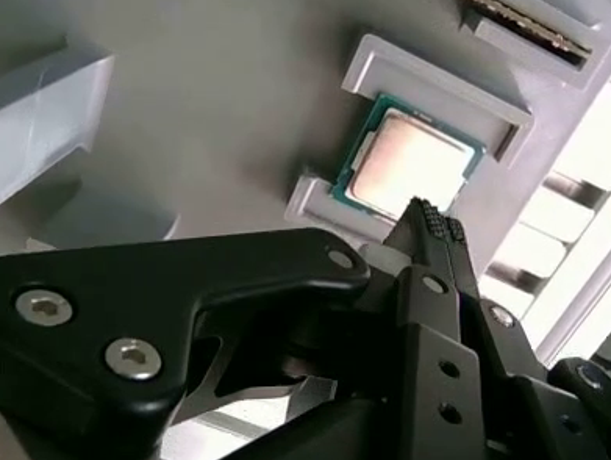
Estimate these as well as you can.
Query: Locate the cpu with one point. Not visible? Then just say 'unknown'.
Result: (407, 161)
